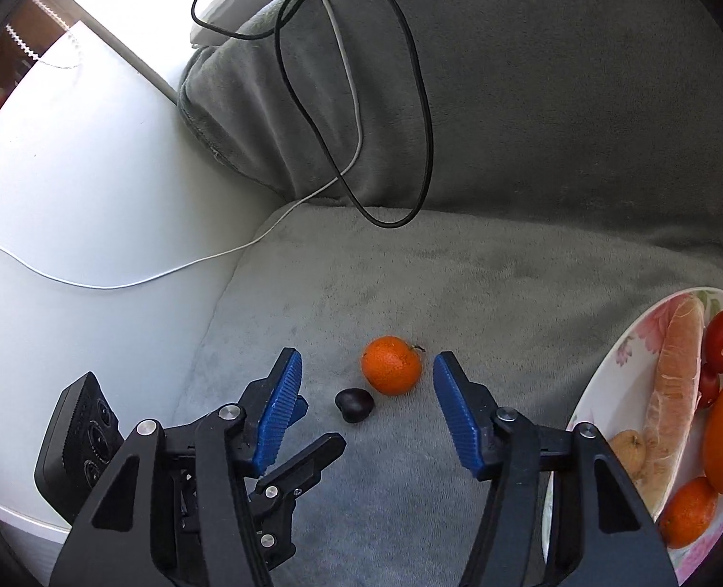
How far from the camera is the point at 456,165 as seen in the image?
0.187 metres

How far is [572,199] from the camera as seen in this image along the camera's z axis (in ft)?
0.515

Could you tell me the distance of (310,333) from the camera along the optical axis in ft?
0.772

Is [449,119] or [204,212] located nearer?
[449,119]

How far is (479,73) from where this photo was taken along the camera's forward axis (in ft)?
0.362

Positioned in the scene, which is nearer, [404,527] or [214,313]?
[404,527]

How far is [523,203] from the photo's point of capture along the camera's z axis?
18.7cm

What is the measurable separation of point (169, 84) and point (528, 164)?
0.353 metres

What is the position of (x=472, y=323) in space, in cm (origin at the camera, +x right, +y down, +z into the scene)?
(6.9, 1.9, 17.3)

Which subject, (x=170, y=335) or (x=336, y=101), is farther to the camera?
(x=170, y=335)

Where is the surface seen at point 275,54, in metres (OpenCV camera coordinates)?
(-0.058, -0.157, 0.140)

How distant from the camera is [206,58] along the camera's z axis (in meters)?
0.185

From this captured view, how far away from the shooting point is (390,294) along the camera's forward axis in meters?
0.212

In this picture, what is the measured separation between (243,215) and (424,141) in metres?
0.250

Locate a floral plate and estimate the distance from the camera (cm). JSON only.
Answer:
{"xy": [596, 400], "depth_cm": 9.5}

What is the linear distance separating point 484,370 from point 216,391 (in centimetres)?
25.6

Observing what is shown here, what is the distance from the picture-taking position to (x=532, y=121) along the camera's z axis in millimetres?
122

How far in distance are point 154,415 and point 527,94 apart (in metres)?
0.467

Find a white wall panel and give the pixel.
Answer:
(76, 195)
